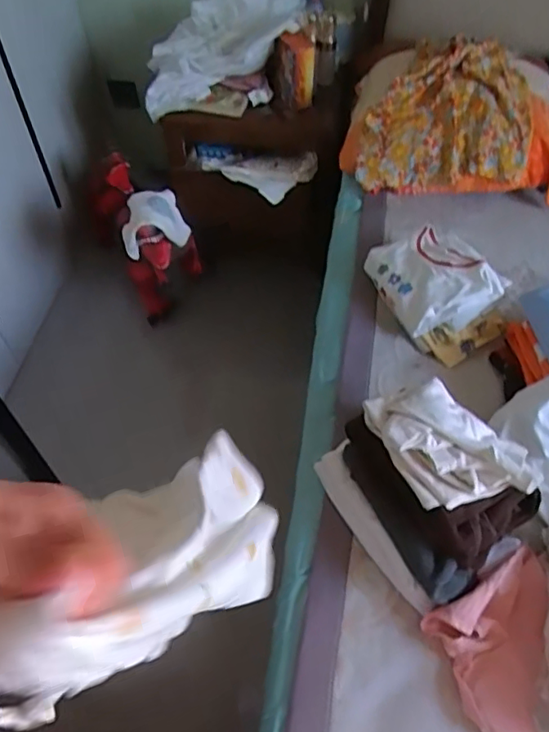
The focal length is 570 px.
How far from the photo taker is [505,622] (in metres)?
0.718

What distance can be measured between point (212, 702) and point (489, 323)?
33.25 inches

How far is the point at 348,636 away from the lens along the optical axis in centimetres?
72.4

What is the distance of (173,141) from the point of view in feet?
4.772

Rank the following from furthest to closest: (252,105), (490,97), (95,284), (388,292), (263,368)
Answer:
(263,368)
(95,284)
(252,105)
(490,97)
(388,292)

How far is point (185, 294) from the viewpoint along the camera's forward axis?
1.649 m

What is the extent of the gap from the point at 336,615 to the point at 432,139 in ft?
2.994

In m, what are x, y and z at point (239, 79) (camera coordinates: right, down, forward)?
(-0.082, -0.680, 1.359)

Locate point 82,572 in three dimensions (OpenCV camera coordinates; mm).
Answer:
(-72, 77, 215)

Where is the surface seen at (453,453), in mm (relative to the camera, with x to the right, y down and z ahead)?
(219, 107, 703)

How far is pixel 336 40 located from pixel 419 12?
23.2cm

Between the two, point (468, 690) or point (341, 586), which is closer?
point (468, 690)

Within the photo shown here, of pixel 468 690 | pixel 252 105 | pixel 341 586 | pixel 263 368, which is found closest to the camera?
pixel 468 690

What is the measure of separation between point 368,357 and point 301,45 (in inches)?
29.93

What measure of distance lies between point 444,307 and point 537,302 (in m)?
0.140

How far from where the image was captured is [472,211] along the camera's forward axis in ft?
3.846

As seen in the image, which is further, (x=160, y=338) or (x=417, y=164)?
(x=160, y=338)

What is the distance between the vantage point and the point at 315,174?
1.399 meters

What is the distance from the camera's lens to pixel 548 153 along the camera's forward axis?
1.129 m

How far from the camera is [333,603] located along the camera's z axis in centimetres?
74.9

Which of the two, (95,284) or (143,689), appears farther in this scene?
(95,284)

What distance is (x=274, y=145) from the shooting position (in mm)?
1425

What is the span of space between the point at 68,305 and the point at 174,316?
1.056 feet
